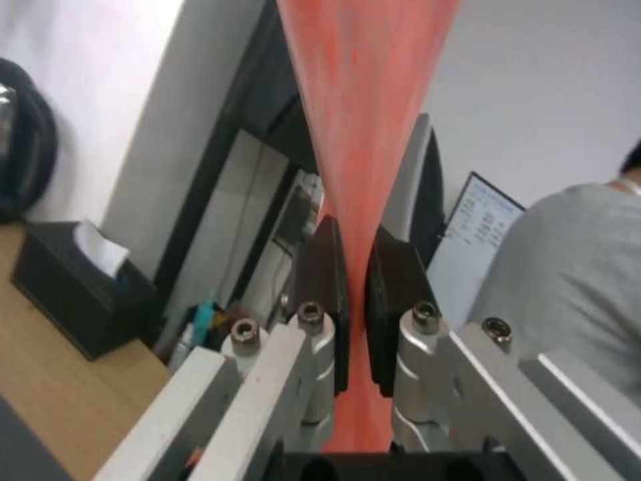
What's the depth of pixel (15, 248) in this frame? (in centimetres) 64.7
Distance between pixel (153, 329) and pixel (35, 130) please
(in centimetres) 37.0
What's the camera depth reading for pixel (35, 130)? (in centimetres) 63.0
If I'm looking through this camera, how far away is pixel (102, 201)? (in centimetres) 71.4
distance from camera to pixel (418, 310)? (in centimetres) 8.8
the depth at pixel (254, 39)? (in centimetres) 67.9
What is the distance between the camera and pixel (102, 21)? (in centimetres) 69.5
